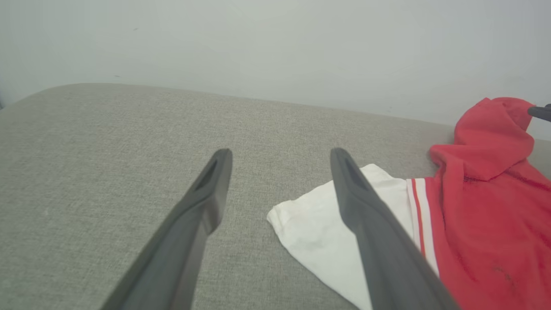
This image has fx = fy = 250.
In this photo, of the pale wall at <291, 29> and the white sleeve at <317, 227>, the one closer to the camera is the white sleeve.
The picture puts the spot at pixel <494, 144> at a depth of 28 cm.
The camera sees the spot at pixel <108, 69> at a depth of 56 cm.
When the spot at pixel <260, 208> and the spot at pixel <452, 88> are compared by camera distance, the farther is the spot at pixel <452, 88>.
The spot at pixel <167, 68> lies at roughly 54 cm from the camera.
